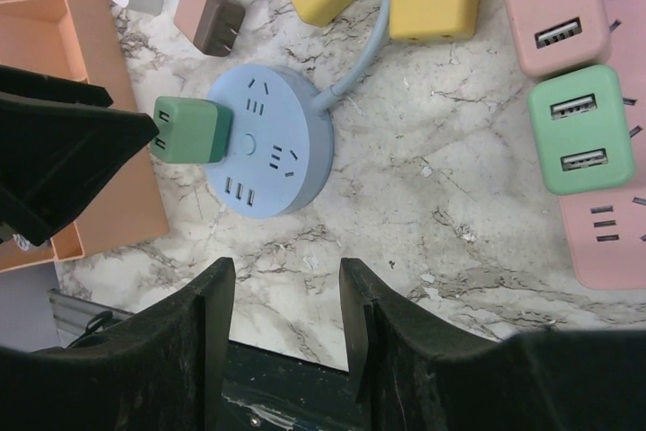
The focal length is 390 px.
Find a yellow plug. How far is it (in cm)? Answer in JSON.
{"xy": [439, 20], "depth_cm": 18.8}
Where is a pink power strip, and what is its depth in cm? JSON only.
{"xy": [624, 220], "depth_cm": 16.1}
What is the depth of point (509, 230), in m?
0.213
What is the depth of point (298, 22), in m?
0.264
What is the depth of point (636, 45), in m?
0.147
